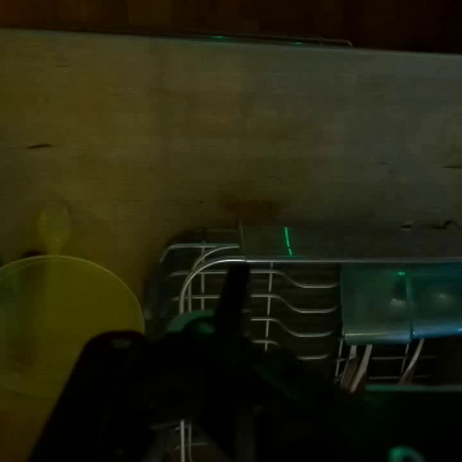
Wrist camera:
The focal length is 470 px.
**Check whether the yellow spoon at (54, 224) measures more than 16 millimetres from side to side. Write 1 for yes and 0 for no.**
1

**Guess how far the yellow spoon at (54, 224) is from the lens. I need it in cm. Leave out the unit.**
49.0

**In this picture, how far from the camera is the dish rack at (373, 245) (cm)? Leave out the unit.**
48.1

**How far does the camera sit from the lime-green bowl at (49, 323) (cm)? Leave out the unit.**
54.0

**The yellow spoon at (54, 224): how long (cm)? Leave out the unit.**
5.8

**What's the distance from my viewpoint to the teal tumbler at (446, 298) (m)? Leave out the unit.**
0.470

